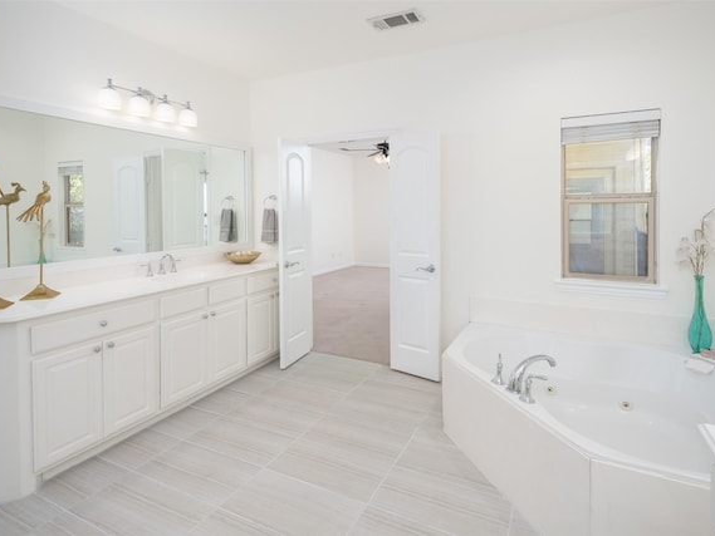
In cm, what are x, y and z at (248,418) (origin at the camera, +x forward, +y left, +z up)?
(292, 75, -104)

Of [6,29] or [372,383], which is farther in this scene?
[372,383]

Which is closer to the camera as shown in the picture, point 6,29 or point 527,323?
point 6,29

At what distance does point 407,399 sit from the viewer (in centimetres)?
317

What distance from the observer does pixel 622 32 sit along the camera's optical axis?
2.80 m

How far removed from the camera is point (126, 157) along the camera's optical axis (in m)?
3.16

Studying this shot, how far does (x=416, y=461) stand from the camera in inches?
93.9

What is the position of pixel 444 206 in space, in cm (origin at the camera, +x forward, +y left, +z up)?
(349, -72, 51)

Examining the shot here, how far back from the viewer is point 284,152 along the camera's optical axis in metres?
3.71

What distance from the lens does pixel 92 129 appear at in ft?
9.64

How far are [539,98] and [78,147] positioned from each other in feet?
10.6

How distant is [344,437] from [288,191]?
2.15m

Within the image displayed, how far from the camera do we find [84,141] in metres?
2.90

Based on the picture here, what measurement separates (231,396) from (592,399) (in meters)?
2.59

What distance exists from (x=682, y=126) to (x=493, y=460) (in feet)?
8.00

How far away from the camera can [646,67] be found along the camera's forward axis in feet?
9.02

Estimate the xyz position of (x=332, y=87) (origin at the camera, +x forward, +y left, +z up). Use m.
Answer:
(3.89, 0.23, 1.67)

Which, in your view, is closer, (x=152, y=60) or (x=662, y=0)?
(x=662, y=0)

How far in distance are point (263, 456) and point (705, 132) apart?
3.40m

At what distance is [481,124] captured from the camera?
3.29 meters

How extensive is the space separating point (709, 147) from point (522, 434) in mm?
2244
